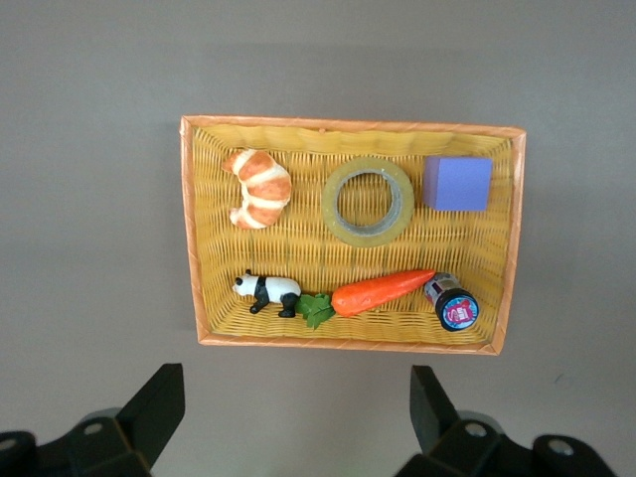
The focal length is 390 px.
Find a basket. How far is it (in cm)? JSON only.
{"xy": [473, 245], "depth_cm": 51.6}
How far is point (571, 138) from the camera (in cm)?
49.8
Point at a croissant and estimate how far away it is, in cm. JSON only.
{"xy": [265, 183], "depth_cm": 45.8}
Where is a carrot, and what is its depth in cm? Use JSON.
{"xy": [352, 298], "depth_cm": 50.8}
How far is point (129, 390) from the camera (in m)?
0.588
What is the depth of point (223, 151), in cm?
49.0
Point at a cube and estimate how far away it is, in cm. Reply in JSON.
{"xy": [455, 181], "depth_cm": 44.3}
